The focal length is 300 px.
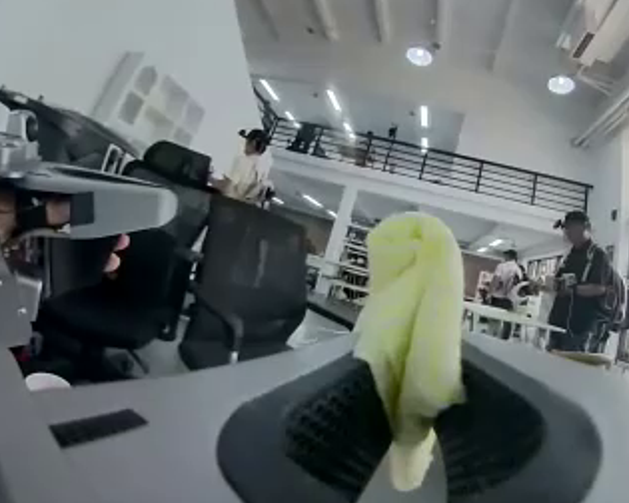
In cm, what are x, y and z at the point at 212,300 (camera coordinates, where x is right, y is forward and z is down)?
(-29.1, 91.4, 14.2)

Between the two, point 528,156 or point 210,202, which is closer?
point 210,202

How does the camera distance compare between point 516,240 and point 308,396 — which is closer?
point 308,396

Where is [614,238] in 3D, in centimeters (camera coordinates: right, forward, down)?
(491.9, 346.7, 6.9)

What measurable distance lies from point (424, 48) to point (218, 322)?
536.7cm

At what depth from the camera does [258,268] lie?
1.218 metres

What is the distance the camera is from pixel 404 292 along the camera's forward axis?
0.098 meters

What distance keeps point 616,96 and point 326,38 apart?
239.23 inches

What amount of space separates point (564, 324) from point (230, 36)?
4.284 metres

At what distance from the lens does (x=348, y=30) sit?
543.8 centimetres

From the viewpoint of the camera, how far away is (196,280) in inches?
41.68

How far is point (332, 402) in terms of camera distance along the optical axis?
80 millimetres

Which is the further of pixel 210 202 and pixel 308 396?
pixel 210 202

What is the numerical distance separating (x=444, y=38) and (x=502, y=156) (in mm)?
2693

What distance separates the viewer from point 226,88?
3349mm

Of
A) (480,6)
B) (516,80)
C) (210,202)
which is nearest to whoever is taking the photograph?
(210,202)

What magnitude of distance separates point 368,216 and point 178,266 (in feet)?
16.698

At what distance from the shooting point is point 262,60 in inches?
238.04

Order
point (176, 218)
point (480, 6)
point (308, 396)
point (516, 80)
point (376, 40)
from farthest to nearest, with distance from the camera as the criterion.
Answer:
1. point (376, 40)
2. point (516, 80)
3. point (480, 6)
4. point (176, 218)
5. point (308, 396)

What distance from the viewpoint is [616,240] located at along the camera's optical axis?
339.5 cm

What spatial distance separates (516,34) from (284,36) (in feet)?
16.313

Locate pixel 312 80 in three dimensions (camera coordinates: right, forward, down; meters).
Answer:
(-0.221, 5.765, -3.488)

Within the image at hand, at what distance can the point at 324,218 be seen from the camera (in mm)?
6511
